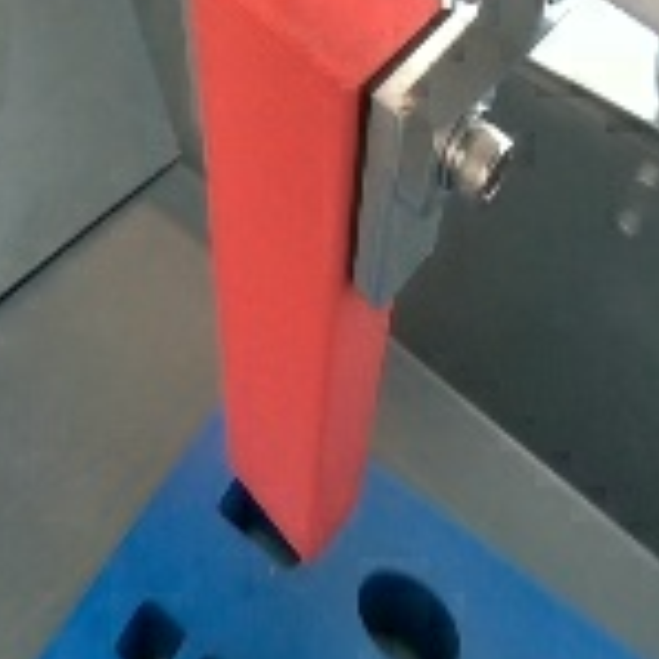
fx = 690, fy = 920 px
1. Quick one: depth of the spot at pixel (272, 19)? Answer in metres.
0.113
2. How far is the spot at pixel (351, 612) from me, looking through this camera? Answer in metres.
0.298
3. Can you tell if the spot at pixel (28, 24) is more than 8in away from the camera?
Yes
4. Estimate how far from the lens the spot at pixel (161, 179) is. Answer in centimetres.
50.8
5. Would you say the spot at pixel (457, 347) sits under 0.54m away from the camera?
Yes
